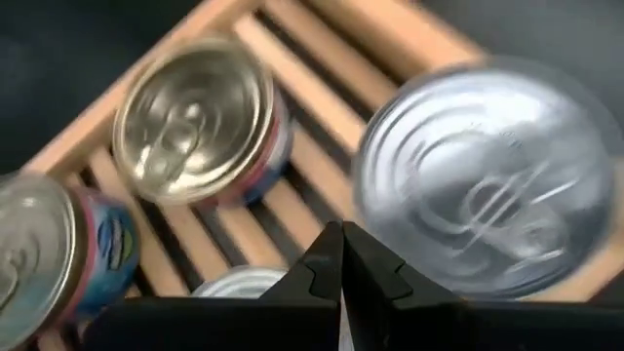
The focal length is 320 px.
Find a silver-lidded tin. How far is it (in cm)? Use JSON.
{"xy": [436, 166], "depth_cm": 12.4}
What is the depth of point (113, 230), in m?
0.172
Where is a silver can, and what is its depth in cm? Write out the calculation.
Location: (202, 130)
Endpoints: (202, 38), (202, 204)
Apparent size = 204 - 38 = 166 px
Real size ≈ 8.6 cm
Distance from the camera = focal length * real size / apparent size = 320 * 8.6 / 166 = 16.6 cm
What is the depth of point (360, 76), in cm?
18.3
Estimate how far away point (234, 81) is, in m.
0.153
